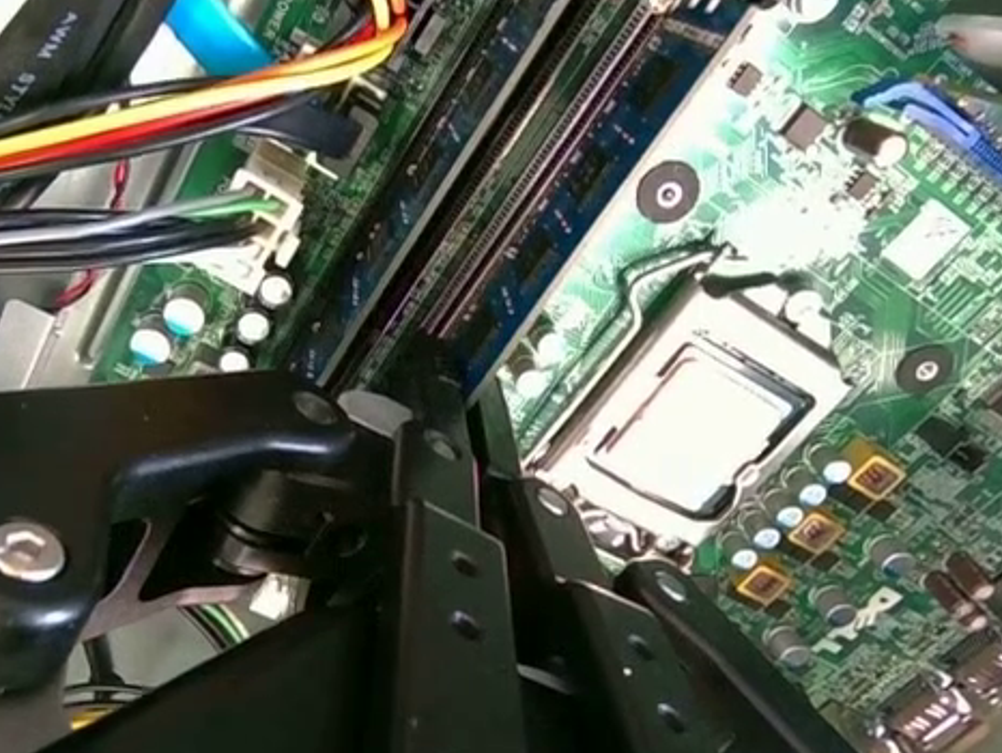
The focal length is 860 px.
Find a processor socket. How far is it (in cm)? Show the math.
Pixel: (719, 390)
Opposite edges: (614, 514), (778, 321)
Apparent size = √((778 − 614)² + (514 − 321)²) = 253 px
Physical size ≈ 5.4 cm
Depth = focal length × physical size ÷ apparent size = 860 × 5.4 ÷ 253 = 18.4 cm
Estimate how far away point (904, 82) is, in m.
0.139
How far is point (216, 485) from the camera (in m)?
0.107
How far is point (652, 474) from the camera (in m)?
0.190
